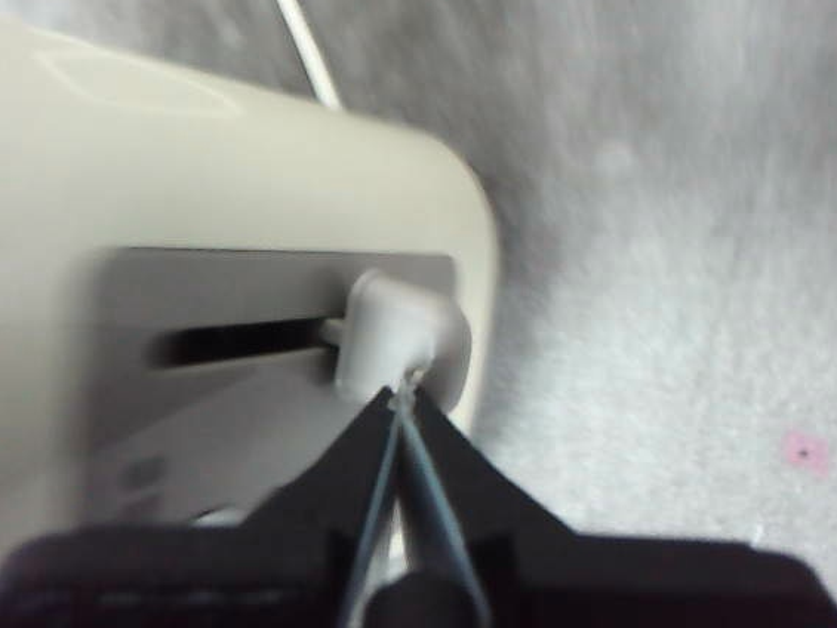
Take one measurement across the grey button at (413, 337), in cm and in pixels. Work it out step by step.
Actual size ≈ 3.2 cm
Edges: (322, 336), (468, 338)
Size in pixels = sqrt((468 - 322)^2 + (338 - 336)^2) = 146 px
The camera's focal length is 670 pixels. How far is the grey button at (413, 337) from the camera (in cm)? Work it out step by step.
Depth = focal length * actual size / size in pixels = 670 * 3.2 / 146 = 14.7 cm
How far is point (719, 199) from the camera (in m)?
0.18
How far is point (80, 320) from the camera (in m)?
0.10
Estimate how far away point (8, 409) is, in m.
0.09
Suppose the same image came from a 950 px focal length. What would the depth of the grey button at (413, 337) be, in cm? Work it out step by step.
Depth = focal length * actual size / size in pixels = 950 * 3.2 / 146 = 20.8 cm
